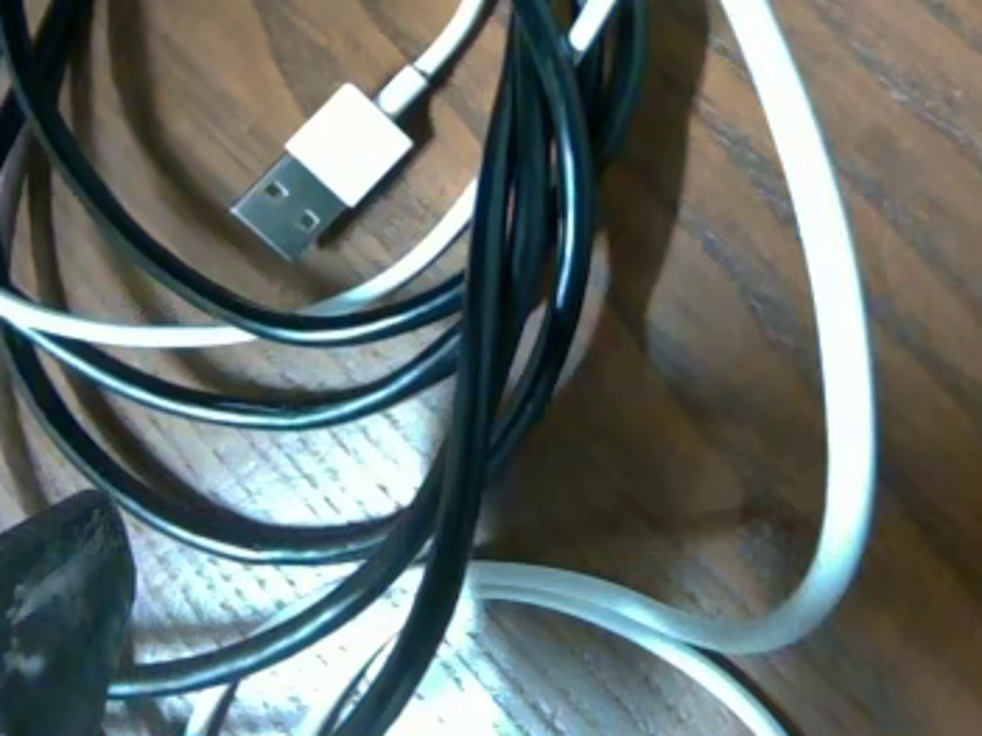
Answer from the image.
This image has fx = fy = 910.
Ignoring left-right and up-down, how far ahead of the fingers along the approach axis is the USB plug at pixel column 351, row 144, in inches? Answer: 2.4 inches.
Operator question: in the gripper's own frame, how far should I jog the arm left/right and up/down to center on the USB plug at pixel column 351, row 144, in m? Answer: Left: 0.033 meters, up: 0.028 meters.
